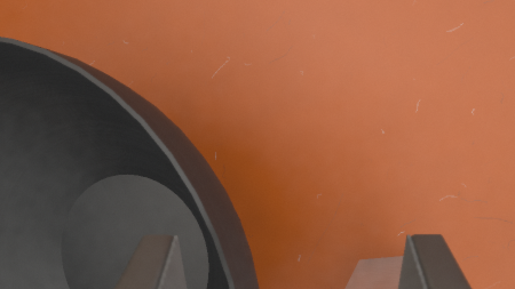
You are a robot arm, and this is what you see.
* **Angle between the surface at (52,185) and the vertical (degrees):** 49
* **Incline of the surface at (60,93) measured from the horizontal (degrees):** 58
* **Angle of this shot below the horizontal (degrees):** 69
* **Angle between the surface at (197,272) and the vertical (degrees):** 90
